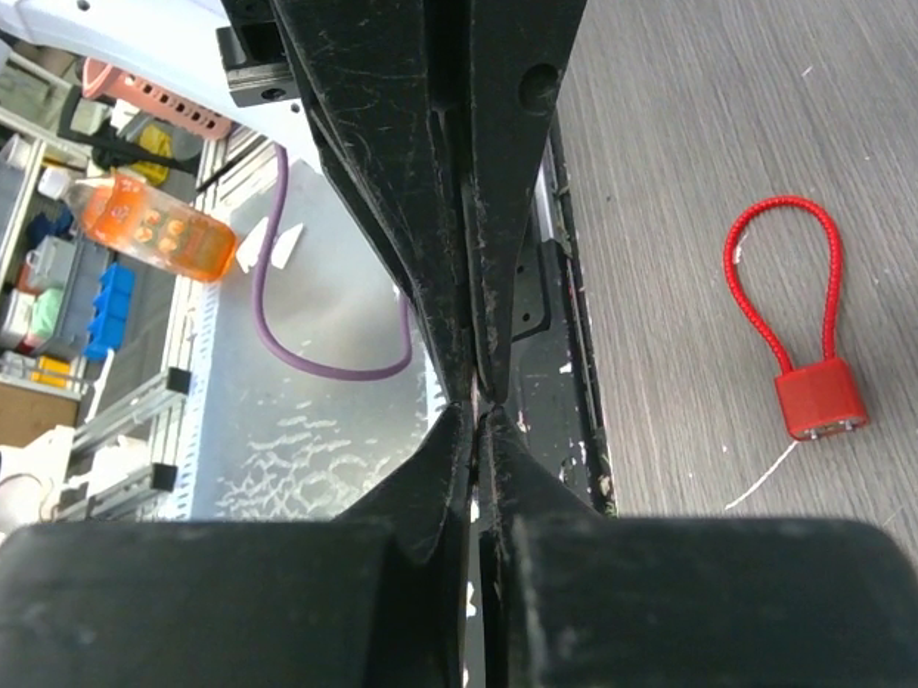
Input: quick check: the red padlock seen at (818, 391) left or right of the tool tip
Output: That's right.
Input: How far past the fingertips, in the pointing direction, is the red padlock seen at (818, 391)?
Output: 0.091 m along the approach axis.
